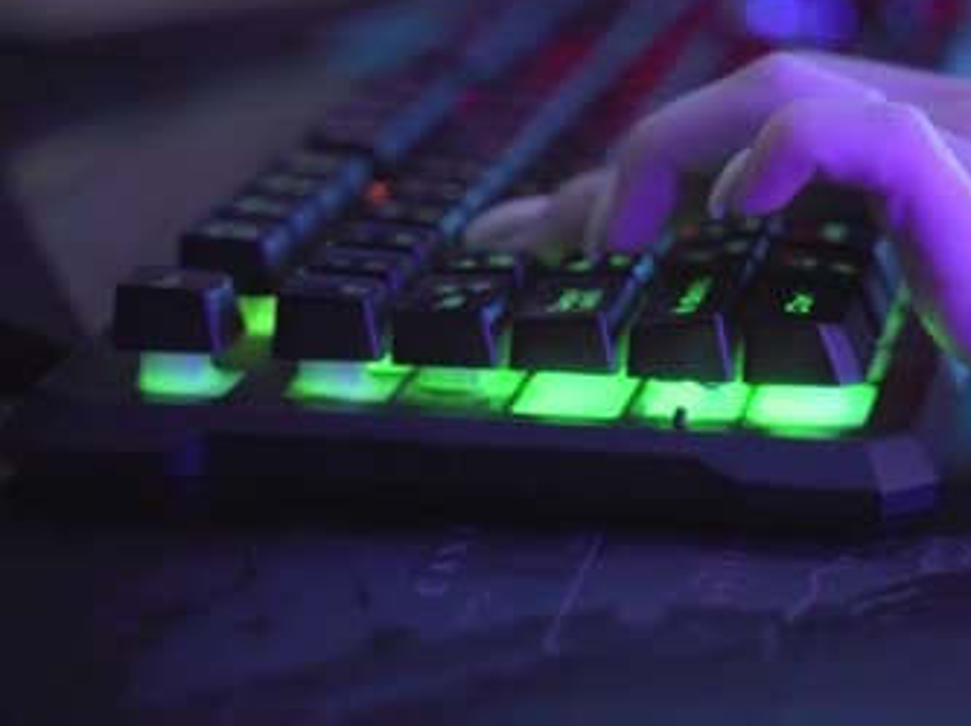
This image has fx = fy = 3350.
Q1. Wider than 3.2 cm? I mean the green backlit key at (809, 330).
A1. Nope.

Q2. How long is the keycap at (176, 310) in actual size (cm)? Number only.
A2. 1.8

